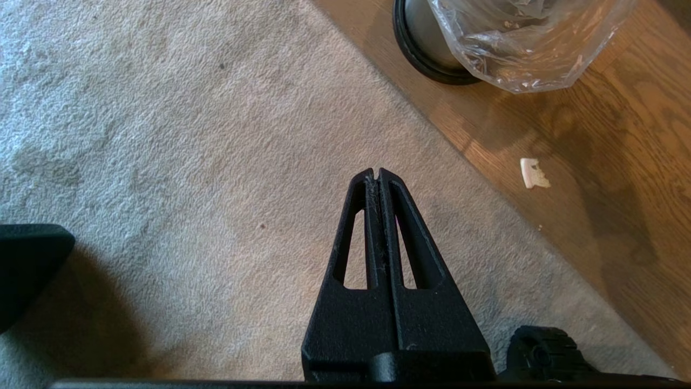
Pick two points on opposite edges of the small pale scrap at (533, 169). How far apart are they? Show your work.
Actual span ≈ 5.1 cm
Opposite edges: (531, 158), (537, 186)
Apparent span = √((537 - 531)² + (186 - 158)²) = 29 px
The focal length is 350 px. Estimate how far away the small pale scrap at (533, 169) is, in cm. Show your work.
Depth = focal length × actual span / apparent span = 350 × 5.1 / 29 = 61.6 cm
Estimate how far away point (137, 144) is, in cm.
60.2
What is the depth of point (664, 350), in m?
0.65
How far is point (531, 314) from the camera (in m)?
0.63
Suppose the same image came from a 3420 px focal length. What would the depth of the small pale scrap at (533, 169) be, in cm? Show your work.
Depth = focal length × actual span / apparent span = 3420 × 5.1 / 29 = 601.4 cm
